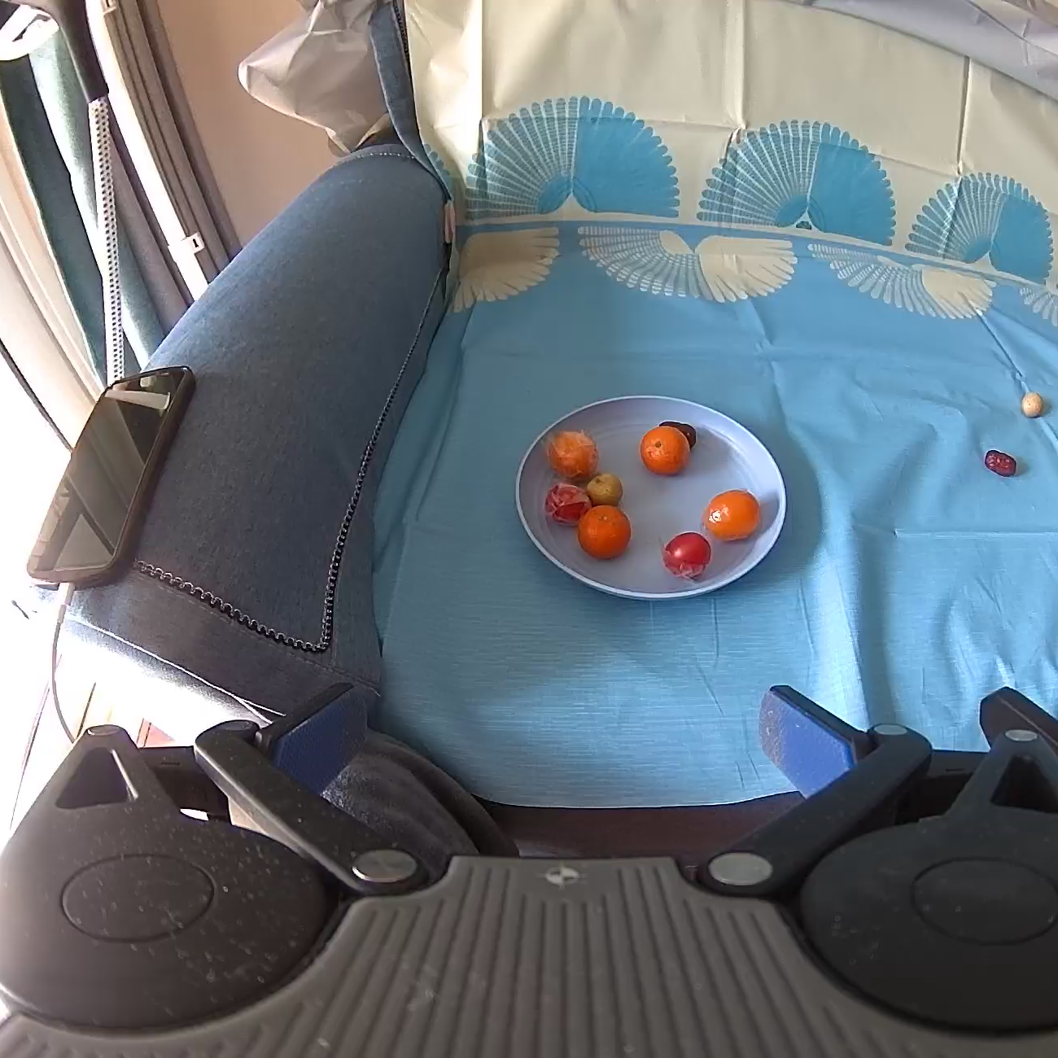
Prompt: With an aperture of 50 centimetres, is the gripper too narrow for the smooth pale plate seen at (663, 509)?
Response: nope

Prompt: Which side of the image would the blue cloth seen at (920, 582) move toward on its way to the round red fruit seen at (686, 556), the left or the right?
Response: left

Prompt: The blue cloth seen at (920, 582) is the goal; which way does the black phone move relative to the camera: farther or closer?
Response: farther

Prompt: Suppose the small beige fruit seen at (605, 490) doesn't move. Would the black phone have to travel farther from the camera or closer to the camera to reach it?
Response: farther

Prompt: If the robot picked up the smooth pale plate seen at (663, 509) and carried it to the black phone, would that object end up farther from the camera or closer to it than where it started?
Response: closer

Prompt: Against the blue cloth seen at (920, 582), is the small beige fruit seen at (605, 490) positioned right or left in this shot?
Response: left

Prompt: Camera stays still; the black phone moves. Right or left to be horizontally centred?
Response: right

